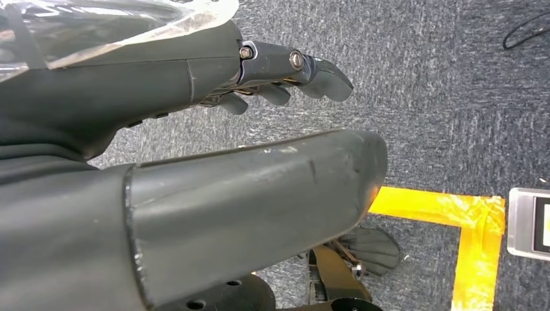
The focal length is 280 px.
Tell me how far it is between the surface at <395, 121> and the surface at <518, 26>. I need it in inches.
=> 11.1
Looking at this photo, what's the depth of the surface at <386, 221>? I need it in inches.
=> 23.8
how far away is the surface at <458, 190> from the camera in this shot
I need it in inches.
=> 21.8
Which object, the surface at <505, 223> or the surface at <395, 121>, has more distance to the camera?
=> surface at <395, 121>
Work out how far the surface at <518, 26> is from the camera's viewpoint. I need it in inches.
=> 21.2
